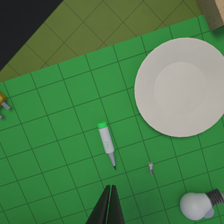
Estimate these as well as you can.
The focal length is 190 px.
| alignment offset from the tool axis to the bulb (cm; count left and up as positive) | [-14.1, -13.5] |
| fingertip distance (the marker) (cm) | 19.6 |
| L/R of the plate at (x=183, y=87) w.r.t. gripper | right |
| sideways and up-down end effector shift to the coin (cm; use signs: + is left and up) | [-17.8, -18.4] |
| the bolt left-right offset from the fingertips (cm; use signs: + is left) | -5.8 |
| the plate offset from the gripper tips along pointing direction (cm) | 21.0 |
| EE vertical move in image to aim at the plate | up |
